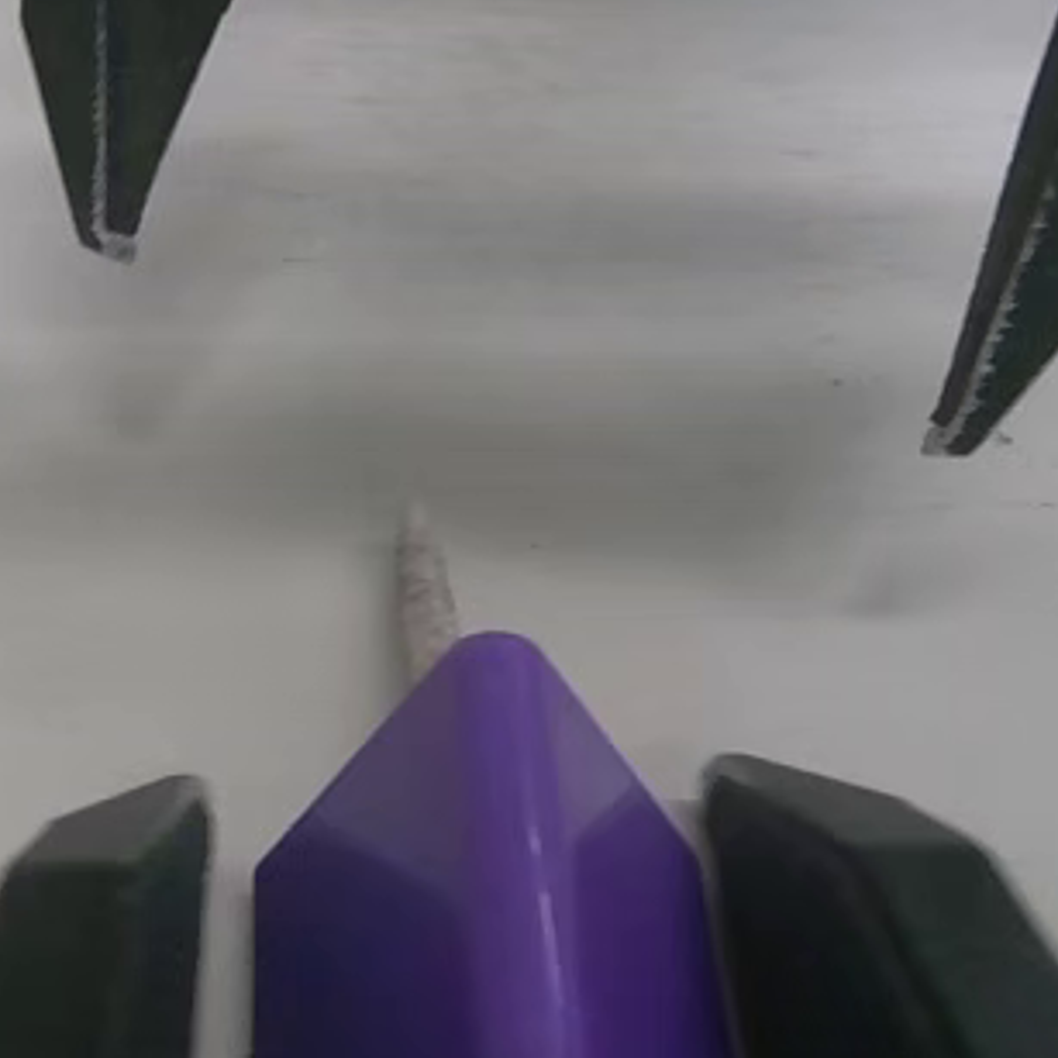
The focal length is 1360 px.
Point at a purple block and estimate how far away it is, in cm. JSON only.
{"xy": [487, 980], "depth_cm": 7.2}
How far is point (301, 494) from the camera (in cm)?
13.0
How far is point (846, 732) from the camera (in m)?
0.110
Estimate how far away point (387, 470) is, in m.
0.132
